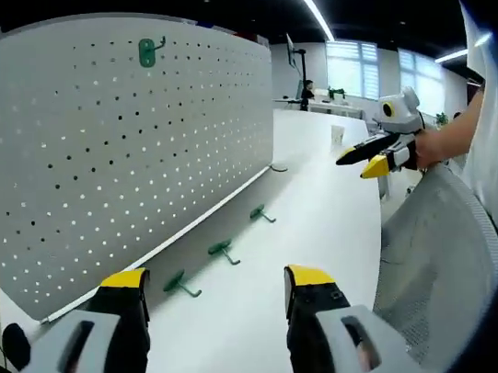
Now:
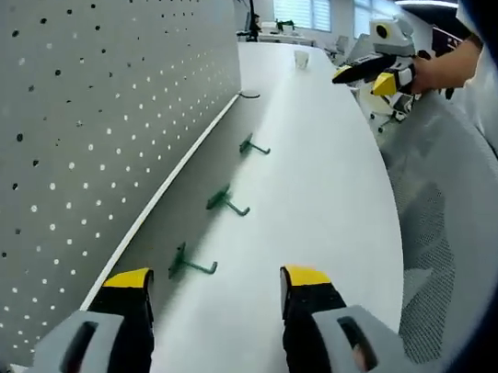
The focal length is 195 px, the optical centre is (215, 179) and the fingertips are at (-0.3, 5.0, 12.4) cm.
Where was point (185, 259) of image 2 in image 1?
[180, 282]
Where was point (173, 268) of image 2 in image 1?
[168, 286]
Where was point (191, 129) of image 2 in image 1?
[215, 192]
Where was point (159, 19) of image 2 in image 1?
[202, 102]
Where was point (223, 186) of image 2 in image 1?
[226, 240]
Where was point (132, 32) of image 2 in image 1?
[180, 112]
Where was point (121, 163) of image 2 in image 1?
[141, 212]
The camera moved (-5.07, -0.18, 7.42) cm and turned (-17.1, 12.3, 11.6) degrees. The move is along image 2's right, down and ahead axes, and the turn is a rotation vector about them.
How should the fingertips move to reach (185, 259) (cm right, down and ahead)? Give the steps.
In image 1: (180, 282)
Lens distortion: too large to triangulate
Depth ≈ 20.1 cm
Right of the camera ≈ -3.3 cm
Down from the camera ≈ 8.9 cm
From the fingertips = (right, down, depth) - fingertips = (-3.3, 8.9, 20.1) - (-0.3, 5.0, 12.4) = (-3.0, 3.9, 7.7) cm
Between the fingers? no
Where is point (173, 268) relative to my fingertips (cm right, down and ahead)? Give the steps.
In image 1: (168, 286)
Lens distortion: too large to triangulate
Depth ≈ 18.7 cm
Right of the camera ≈ -4.4 cm
Down from the camera ≈ 9.4 cm
From the fingertips = (right, down, depth) - fingertips = (-4.4, 9.4, 18.7) - (-0.3, 5.0, 12.4) = (-4.1, 4.4, 6.3) cm
Between the fingers? no
